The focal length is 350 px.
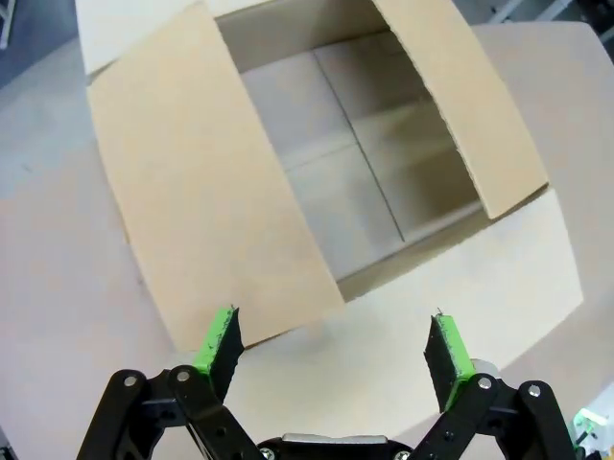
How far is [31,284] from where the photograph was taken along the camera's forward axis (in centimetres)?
31.0

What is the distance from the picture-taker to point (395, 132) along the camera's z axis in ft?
1.186

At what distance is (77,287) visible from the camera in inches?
12.58

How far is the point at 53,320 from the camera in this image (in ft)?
1.017

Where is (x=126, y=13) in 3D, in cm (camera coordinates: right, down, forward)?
(-16.6, -20.6, 22.4)

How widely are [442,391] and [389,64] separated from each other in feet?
1.212

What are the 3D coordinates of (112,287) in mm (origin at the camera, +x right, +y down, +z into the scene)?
(-215, 42, 326)

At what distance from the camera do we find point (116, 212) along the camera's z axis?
13.10 inches

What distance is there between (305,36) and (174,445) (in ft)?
1.499

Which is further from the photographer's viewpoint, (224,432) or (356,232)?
(356,232)

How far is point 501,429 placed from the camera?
89mm

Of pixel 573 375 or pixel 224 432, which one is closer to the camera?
pixel 224 432

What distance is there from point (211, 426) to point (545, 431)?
0.287 feet

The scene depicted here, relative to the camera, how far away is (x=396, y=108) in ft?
1.190

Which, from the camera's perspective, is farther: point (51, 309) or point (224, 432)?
point (51, 309)

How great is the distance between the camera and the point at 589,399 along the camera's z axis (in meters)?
0.377

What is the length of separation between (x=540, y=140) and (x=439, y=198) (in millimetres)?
208

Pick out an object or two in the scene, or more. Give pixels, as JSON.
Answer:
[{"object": "box", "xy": [202, 183]}]
